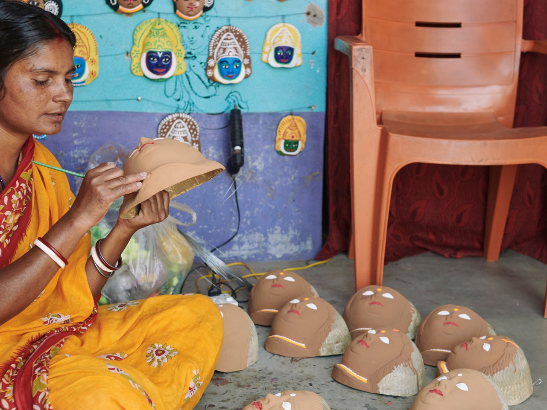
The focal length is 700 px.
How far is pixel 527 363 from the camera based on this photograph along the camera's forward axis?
213cm

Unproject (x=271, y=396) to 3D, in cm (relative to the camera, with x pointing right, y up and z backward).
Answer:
(0, -48, -175)

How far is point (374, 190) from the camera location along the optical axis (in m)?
2.65

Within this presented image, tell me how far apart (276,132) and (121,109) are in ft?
2.24

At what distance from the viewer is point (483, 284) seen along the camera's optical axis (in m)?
2.98

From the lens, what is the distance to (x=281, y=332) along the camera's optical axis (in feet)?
7.53

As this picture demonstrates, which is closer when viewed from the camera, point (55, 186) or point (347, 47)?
point (55, 186)

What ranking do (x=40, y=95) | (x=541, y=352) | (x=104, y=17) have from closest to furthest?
(x=40, y=95) → (x=541, y=352) → (x=104, y=17)

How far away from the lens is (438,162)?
2.51 metres

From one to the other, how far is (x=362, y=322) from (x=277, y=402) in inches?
28.3

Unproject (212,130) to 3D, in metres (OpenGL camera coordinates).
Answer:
(-0.27, 0.33, -3.09)

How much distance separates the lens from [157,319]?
1.88m

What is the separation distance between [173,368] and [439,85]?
5.93 ft

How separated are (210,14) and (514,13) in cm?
129

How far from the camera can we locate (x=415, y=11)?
297cm

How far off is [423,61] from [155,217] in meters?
1.68

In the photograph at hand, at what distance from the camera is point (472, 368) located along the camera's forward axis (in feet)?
6.59

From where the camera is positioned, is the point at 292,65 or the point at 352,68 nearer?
the point at 352,68

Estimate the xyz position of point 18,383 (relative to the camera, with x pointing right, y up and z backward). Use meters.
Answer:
(-0.54, -0.38, -1.48)

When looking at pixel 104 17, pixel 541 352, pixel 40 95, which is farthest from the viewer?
pixel 104 17

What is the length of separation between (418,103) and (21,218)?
5.88 feet

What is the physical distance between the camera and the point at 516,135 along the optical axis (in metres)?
2.57

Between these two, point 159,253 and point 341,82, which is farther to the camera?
point 341,82
